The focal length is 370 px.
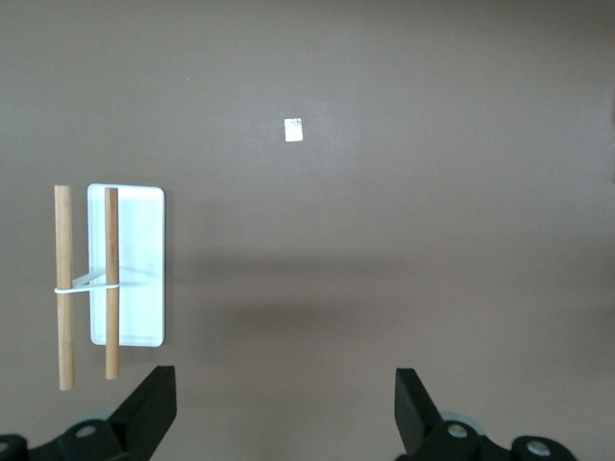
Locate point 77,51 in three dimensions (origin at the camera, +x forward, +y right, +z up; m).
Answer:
(0.504, -0.318, 0.250)

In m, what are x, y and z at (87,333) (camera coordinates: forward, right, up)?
(0.559, -0.337, -0.150)

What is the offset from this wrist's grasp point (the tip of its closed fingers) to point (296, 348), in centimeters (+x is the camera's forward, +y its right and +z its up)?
(41.1, -1.1, -11.3)

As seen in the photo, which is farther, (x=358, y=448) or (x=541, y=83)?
(x=358, y=448)

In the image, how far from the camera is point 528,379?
1.970ft

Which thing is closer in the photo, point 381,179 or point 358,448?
point 381,179

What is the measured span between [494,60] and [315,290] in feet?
1.383

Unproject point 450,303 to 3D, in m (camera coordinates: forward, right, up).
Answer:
(0.576, 0.217, -0.106)

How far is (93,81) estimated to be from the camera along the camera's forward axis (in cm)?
51.0

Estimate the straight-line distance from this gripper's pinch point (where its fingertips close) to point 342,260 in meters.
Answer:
0.400

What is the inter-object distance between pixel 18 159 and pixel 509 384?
818 mm

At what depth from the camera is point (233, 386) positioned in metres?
0.580

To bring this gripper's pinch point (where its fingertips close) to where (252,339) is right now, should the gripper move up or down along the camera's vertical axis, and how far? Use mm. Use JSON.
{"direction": "down", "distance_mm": 99}

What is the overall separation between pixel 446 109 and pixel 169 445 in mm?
669

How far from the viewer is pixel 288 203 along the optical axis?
544 millimetres

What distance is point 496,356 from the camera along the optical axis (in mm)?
592

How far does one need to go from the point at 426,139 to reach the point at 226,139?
0.288 metres

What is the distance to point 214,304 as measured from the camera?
22.08 inches

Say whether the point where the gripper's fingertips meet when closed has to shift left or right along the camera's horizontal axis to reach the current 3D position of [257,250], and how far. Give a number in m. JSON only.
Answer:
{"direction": "left", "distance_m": 0.069}

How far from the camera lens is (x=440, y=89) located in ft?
1.743

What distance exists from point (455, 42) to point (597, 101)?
23.1cm

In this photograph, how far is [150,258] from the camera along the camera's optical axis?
1.784 ft

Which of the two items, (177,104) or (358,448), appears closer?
(177,104)

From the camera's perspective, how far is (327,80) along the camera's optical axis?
0.523 meters

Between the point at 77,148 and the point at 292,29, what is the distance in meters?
0.345
